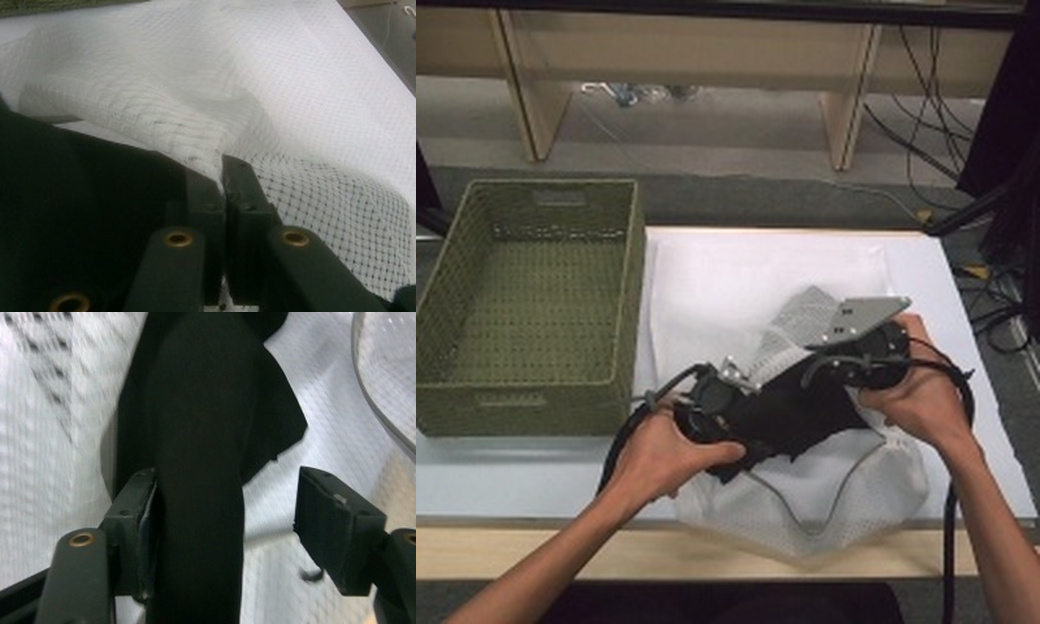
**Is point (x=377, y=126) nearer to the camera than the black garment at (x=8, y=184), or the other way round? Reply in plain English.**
Going with the black garment at (x=8, y=184).

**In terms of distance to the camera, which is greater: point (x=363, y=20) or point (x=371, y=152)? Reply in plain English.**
Point (x=363, y=20) lies farther out.

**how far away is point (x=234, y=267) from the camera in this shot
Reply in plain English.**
Roughly 8.2 cm from the viewpoint.

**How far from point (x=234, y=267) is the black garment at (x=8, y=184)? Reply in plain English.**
They're about 8.7 cm apart.

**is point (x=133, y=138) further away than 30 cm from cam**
No.

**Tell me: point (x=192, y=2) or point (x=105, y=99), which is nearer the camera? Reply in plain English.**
That's point (x=105, y=99).

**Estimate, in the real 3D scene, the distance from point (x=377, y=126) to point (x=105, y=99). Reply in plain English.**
Looks like 27.9 cm.

